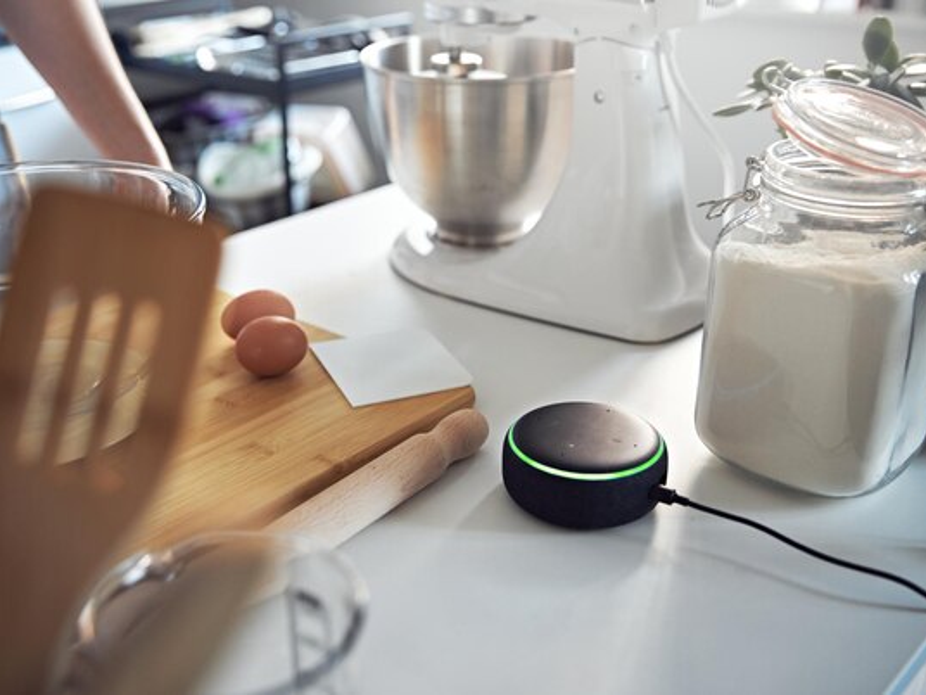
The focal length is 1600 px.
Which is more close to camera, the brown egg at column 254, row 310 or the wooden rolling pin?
The wooden rolling pin.

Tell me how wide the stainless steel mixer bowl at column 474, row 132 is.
0.2 meters.

